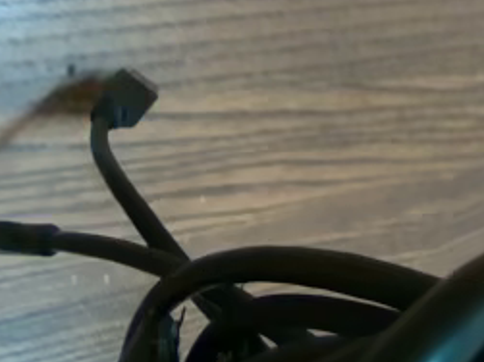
What's the grasp width for the small plug near <132, 93> (centimeters)? Digits only.
1.8
